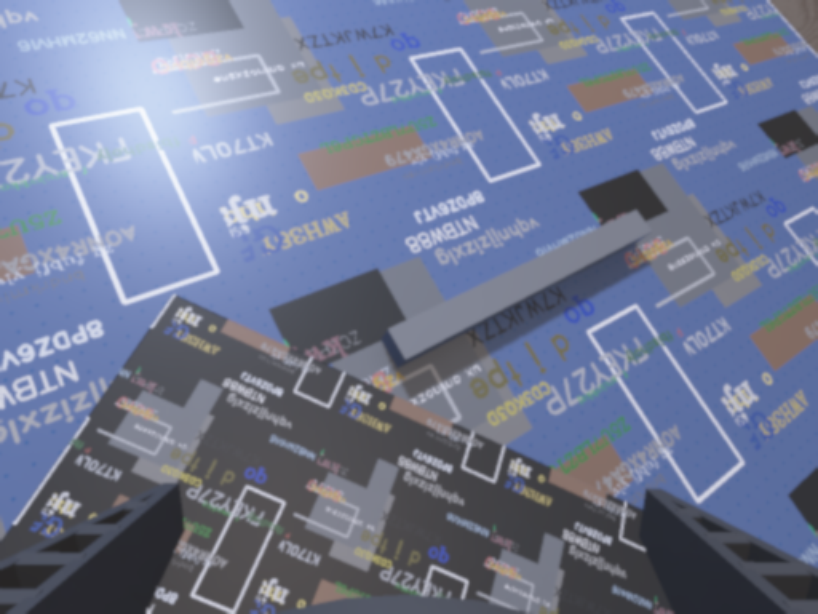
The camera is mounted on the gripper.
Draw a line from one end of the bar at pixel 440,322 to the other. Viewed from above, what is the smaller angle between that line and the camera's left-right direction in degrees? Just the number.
31

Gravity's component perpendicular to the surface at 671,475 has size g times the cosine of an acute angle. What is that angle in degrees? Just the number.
0

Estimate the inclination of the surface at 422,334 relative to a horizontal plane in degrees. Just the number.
0

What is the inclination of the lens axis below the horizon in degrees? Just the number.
62

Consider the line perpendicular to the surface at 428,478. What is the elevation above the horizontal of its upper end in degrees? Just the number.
90

